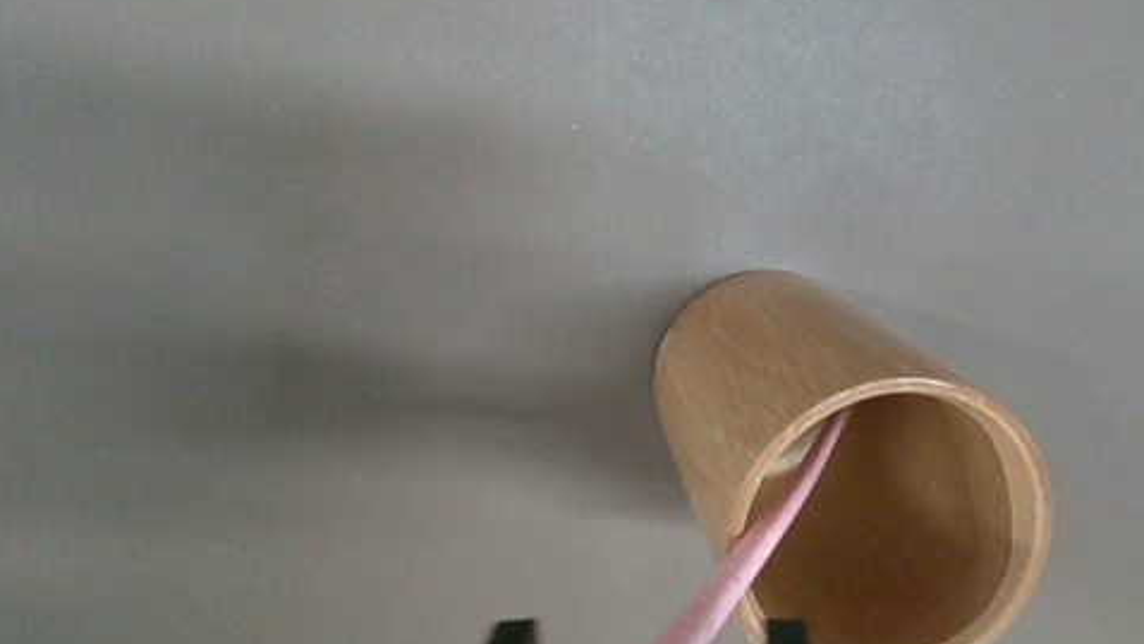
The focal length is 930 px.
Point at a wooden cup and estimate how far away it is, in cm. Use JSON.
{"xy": [910, 556], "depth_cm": 25.3}
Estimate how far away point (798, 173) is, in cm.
30.9
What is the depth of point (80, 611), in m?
0.305
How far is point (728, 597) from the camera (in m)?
0.172
